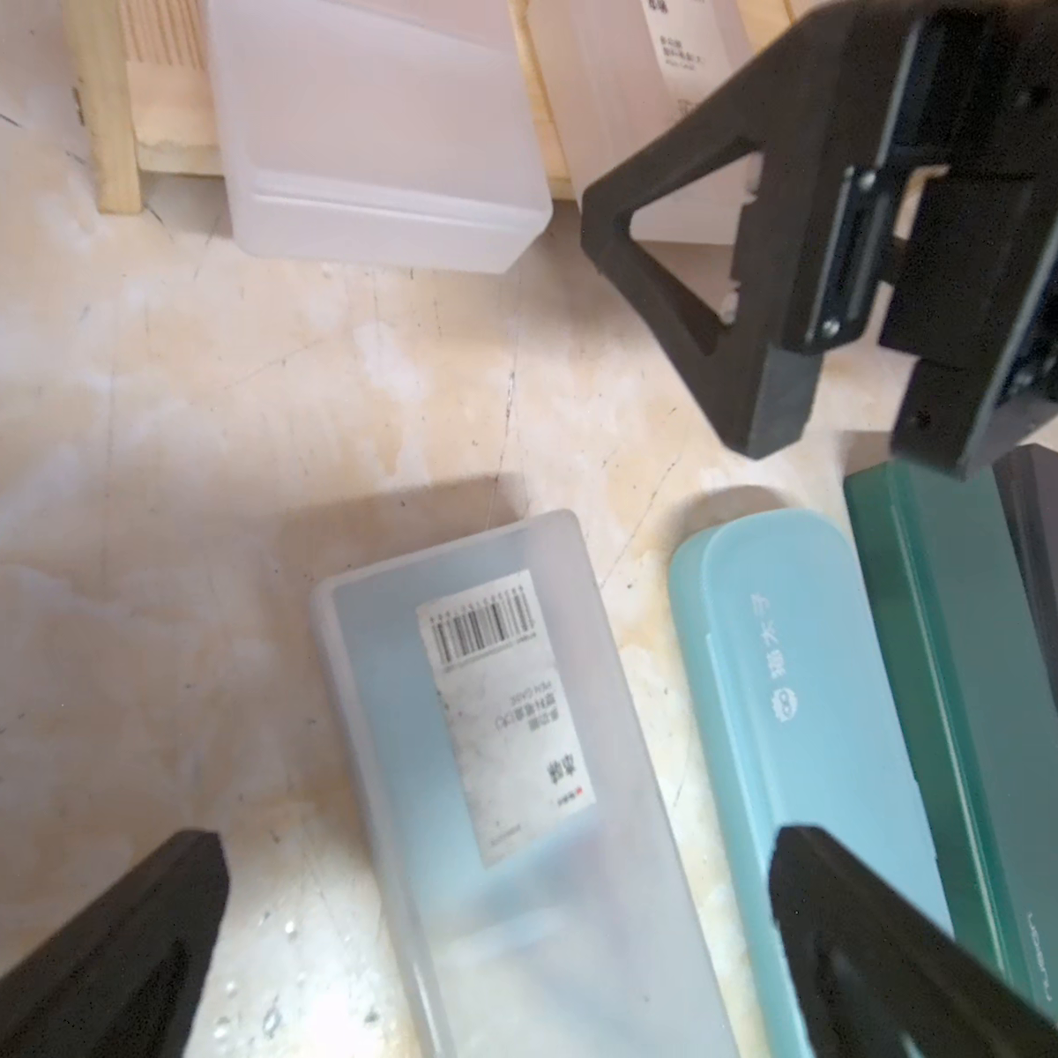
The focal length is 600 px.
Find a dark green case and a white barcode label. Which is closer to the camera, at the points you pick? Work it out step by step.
Dark green case: at (947, 597), depth ~ 23.1 cm
White barcode label: at (482, 626), depth ~ 14.1 cm
Depths: 14.1 < 23.1
Answer: white barcode label
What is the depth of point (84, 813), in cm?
12.0
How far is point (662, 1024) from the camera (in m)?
0.145
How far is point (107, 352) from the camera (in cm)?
13.8
